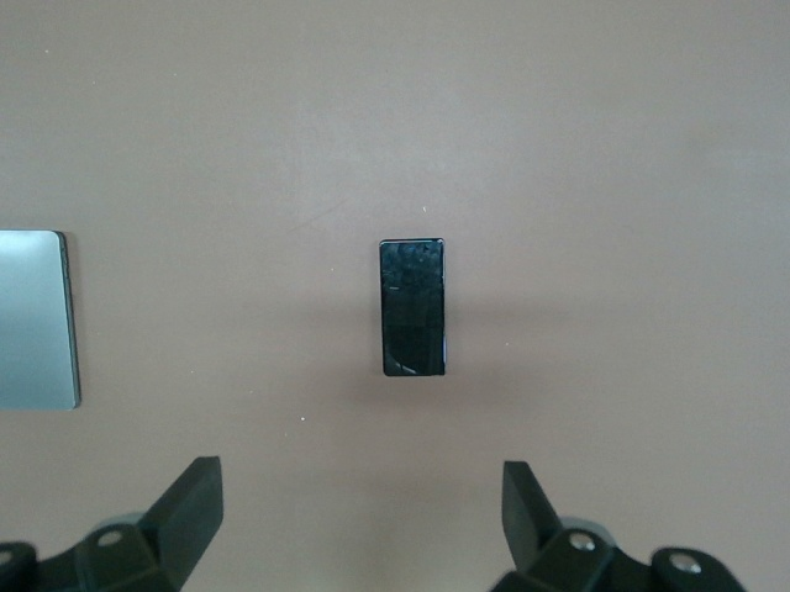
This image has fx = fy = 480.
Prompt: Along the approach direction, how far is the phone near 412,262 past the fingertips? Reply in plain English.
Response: In the pointing direction, the distance still to close between the jaws and the phone near 412,262 is 37.8 cm.

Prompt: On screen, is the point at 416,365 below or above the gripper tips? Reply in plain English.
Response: The point at 416,365 appears above the gripper tips in the camera image.

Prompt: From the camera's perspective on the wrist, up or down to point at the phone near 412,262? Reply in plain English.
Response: To line up on the phone near 412,262, the camera view shows the gripper should go up.

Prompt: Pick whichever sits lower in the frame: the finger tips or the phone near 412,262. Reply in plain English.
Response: In the frame, the finger tips appear lower than the phone near 412,262.

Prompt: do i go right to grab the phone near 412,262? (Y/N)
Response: Y

